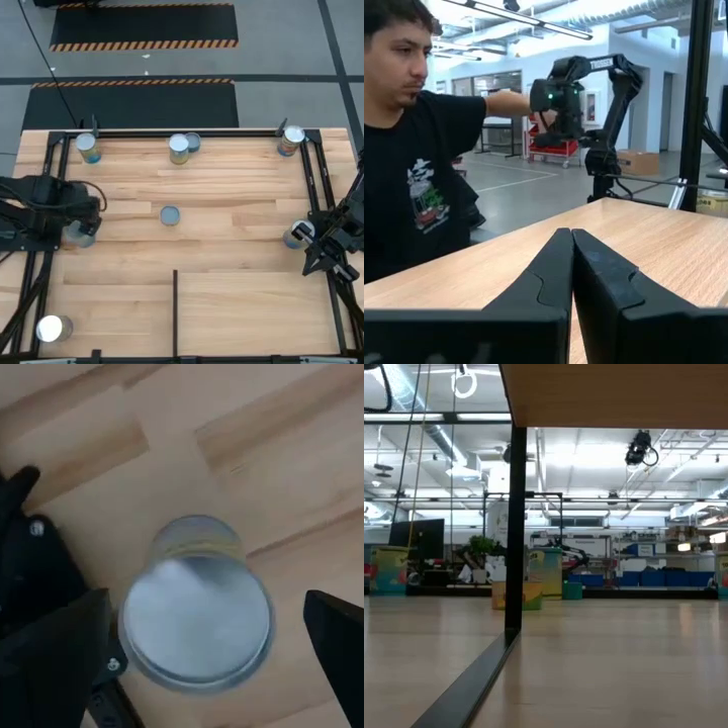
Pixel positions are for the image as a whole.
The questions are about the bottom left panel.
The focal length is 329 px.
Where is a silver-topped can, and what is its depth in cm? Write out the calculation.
Location: (196, 616)
Edge pixels: (138, 577), (271, 642)
Apparent size = √((271 − 138)² + (642 − 577)²) = 148 px
Actual size ≈ 6.4 cm
Depth = focal length × actual size ÷ apparent size = 329 × 6.4 ÷ 148 = 14.2 cm
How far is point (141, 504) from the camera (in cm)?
22.9
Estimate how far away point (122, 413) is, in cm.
21.5
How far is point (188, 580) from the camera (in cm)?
13.5
